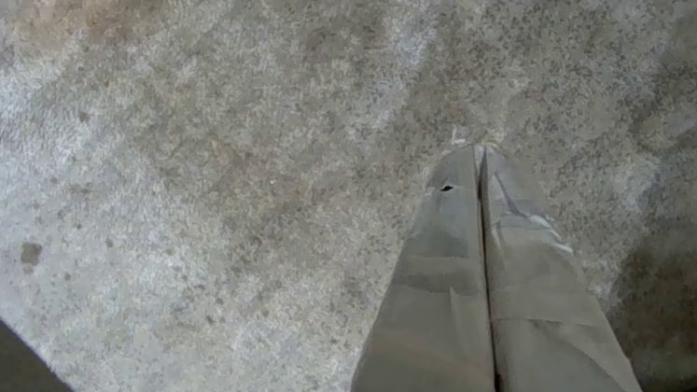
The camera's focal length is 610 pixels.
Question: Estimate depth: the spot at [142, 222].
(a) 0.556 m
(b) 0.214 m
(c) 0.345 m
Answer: (a) 0.556 m

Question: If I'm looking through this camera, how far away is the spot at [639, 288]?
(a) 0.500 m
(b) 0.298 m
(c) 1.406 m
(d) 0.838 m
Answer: (a) 0.500 m

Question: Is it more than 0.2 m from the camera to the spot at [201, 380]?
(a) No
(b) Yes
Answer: (b) Yes

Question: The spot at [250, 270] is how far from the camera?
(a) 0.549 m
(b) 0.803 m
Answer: (a) 0.549 m

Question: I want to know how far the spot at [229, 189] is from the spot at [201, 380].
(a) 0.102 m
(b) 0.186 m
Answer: (b) 0.186 m

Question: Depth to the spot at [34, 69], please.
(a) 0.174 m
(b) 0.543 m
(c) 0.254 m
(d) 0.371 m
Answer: (b) 0.543 m

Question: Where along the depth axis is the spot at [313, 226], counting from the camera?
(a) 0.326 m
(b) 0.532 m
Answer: (b) 0.532 m

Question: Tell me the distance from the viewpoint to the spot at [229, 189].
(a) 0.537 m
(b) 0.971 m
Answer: (a) 0.537 m

